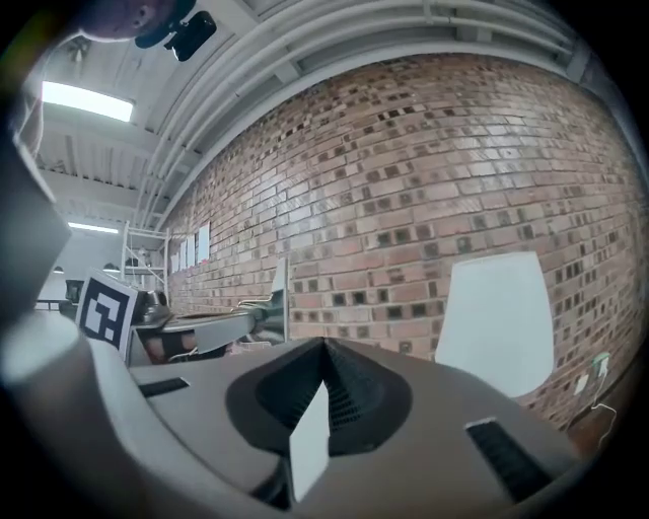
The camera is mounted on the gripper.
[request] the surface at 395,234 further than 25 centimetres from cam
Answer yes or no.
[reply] Yes.
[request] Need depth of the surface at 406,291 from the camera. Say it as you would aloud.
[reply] Forty-three centimetres.
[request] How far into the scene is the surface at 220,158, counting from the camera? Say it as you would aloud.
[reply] One hundred four centimetres.
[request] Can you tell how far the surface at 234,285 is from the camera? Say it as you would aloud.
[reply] Seventy-eight centimetres.
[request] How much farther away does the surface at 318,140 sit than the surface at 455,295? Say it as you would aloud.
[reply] Forty-two centimetres.
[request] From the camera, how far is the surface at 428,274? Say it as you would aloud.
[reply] Forty centimetres.
